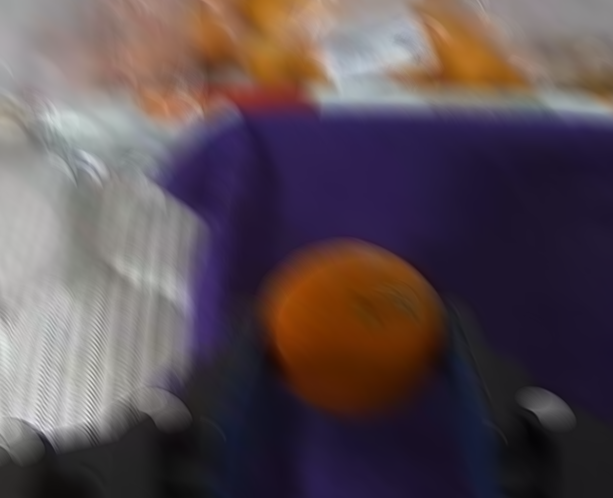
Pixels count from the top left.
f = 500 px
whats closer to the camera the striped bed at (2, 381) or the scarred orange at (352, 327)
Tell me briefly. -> The closer one is the scarred orange.
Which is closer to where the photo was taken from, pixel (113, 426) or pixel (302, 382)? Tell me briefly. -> That's pixel (113, 426).
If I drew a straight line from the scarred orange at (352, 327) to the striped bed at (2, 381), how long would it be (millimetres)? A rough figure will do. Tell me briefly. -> 160 mm or so.
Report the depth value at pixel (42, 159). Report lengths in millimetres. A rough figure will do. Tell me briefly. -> The depth is 222 mm.
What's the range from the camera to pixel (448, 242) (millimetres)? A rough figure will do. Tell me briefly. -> 211 mm, roughly.
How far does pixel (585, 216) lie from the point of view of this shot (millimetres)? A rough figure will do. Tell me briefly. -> The depth is 219 mm.
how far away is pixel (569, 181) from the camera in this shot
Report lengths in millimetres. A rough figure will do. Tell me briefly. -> Pixel (569, 181) sits about 226 mm away.
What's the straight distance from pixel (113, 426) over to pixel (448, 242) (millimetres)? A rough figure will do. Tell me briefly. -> Estimated: 167 mm.
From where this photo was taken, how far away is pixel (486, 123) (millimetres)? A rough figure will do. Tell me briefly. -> About 213 mm.
